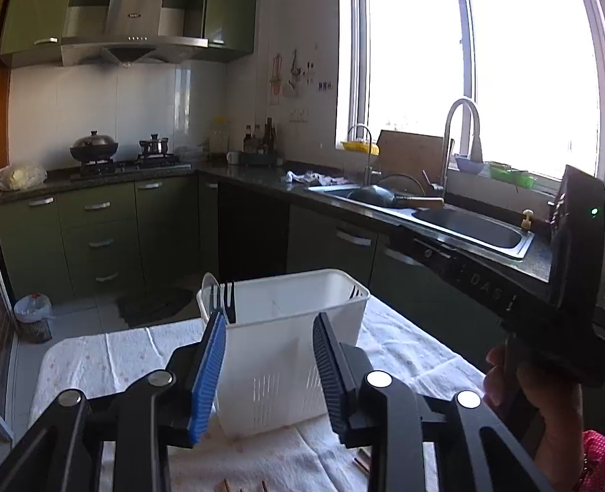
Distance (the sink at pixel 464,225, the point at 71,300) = 2.08 m
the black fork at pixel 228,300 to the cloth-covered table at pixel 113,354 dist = 0.24 m
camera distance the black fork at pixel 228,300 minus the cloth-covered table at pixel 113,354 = -0.09 m
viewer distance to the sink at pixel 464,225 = 1.03 m
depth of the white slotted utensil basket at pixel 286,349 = 0.24 m
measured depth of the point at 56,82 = 1.34 m
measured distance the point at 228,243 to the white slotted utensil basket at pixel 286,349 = 1.41 m
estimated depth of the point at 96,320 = 1.44 m
